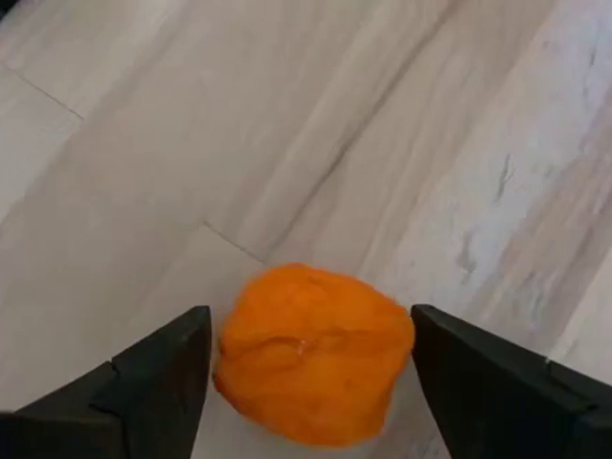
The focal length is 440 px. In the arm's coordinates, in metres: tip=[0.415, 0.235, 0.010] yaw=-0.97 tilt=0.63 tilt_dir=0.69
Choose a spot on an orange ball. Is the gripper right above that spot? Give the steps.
Orange ball: pixel (310, 352)
Where the gripper would land: (309, 322)
Gap right in the image: about -0.001 m
Gap up in the image: about -0.008 m
Image right, in the arm's axes = (cos(yaw), sin(yaw)) = (cos(-0.97), sin(-0.97)) = (0.565, -0.825)
Image up, in the arm's axes = (-sin(yaw), cos(yaw)) = (0.825, 0.565)
Move = gap right * image right + gap up * image up = -0.001 * (0.565, -0.825) + (-0.008) * (0.825, 0.565) = (-0.007, -0.004) m
Goal = tip + move = (0.415, 0.235) + (-0.007, -0.004) = (0.408, 0.231) m
Length of the move = sqrt((-0.007)^2 + (-0.004)^2) = 0.008 m
Lined up (within 0.02 m)? 0.008 < 0.02, so yes
